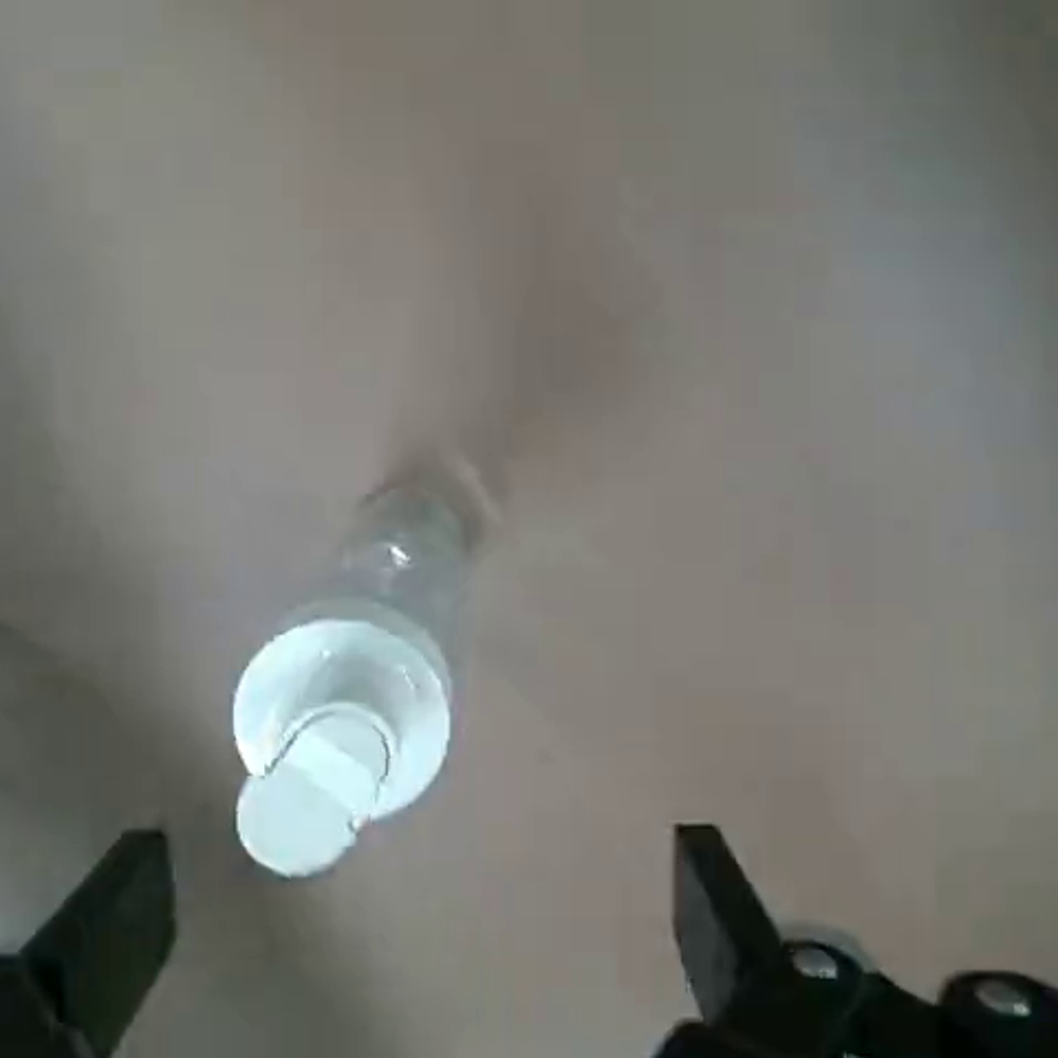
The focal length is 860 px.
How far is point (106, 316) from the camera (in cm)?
42.8
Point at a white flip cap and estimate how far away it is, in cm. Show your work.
Pixel: (303, 814)
Edge pixels: (254, 858), (380, 732)
Span in pixels = sqrt((380 - 254)**2 + (858 - 732)**2) = 178 px
Physical span ~ 4.2 cm
Depth = focal length * physical span / span in pixels = 860 * 4.2 / 178 = 20.3 cm
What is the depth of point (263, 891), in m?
0.50
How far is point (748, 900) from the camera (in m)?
0.11
